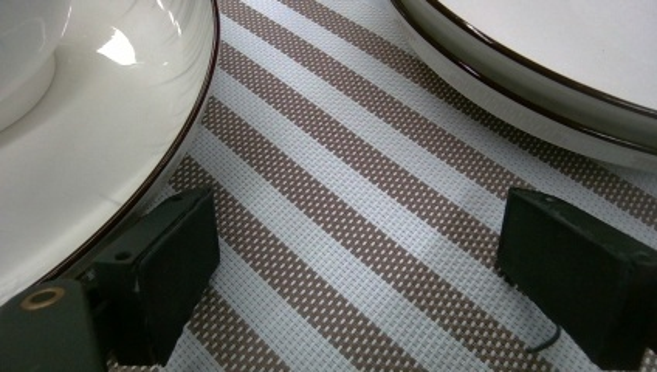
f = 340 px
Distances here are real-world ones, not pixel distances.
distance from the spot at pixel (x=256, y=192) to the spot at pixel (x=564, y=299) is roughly 0.084 meters
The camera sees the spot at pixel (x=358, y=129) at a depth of 0.120 meters.
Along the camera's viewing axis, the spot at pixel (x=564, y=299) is 0.065 meters out.
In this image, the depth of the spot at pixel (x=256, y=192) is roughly 0.108 meters.
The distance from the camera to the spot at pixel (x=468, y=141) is 0.117 meters.
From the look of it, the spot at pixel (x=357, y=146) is 0.116 meters from the camera.
